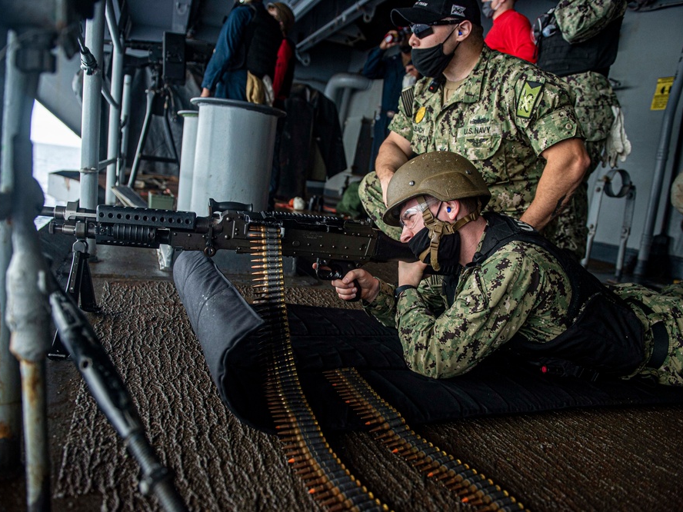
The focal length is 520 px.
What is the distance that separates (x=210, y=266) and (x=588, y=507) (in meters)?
1.55

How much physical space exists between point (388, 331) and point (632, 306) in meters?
1.08

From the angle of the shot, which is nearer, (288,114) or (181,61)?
(181,61)

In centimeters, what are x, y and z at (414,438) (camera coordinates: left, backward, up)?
(-23, -163, -57)

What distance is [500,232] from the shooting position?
1.95m

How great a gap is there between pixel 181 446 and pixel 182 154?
11.0 ft

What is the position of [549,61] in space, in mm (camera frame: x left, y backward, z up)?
(-1649, -4125, 1540)

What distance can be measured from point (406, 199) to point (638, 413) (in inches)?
50.8

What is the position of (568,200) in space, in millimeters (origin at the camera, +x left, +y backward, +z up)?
(-1206, -2771, 297)

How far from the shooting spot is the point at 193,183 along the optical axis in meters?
3.74

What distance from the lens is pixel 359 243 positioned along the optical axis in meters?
2.46

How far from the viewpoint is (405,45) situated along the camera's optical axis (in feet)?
23.3

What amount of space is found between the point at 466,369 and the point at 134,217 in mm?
1383

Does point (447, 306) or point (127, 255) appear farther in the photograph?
point (127, 255)

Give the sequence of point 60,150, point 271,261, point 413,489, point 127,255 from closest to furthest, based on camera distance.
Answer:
1. point 413,489
2. point 271,261
3. point 127,255
4. point 60,150

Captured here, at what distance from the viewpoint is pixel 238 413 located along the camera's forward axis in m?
1.51

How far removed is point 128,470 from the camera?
4.30 feet

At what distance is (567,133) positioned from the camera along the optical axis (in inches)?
105

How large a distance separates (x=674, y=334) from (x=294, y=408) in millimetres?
1591

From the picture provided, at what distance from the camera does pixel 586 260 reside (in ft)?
16.4

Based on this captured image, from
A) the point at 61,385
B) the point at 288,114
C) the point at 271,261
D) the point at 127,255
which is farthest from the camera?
the point at 288,114

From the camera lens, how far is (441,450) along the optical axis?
1584 millimetres
